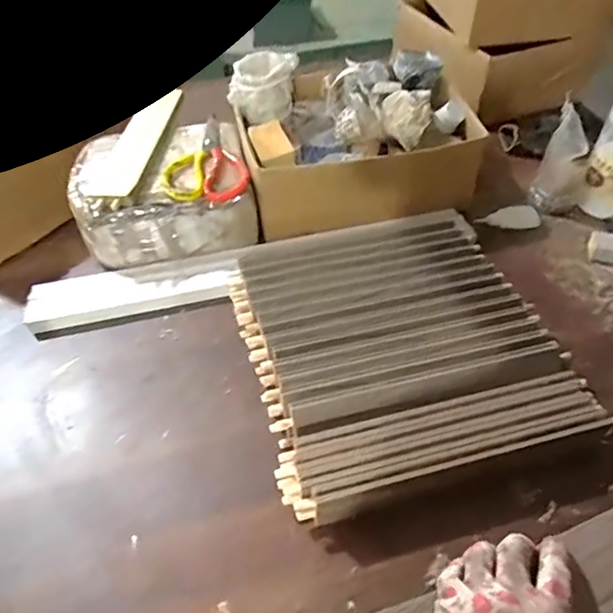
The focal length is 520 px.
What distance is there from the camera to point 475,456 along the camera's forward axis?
0.481 m

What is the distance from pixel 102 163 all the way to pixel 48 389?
0.299 m

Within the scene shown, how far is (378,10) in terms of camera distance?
1.707 m

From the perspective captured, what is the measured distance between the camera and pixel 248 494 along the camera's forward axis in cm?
50.0

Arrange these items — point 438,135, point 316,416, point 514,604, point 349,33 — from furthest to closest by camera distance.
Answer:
point 349,33
point 438,135
point 316,416
point 514,604

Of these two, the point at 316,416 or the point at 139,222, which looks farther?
the point at 139,222

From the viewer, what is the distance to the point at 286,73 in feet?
2.341

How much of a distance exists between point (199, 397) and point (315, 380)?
0.136 meters

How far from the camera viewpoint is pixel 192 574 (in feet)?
1.498

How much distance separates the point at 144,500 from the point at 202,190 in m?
0.352

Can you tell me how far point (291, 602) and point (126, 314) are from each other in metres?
0.374

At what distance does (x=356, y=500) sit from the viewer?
46.3cm

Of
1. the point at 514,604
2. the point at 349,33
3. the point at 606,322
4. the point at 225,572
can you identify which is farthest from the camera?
the point at 349,33

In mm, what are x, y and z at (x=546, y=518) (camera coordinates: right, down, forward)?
(219, 194, 479)

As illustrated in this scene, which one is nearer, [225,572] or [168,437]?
[225,572]

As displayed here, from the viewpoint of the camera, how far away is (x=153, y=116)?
2.399 feet

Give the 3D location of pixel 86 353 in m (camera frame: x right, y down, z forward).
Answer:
(-0.252, 0.054, 0.601)

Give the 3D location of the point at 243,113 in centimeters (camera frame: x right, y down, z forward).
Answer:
(-9.0, -27.6, 75.0)

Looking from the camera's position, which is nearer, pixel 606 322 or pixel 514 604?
pixel 514 604

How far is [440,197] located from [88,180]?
1.569ft

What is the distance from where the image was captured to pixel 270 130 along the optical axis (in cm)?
68.4

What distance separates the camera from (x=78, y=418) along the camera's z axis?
1.816 ft

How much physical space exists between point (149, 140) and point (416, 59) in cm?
38.8
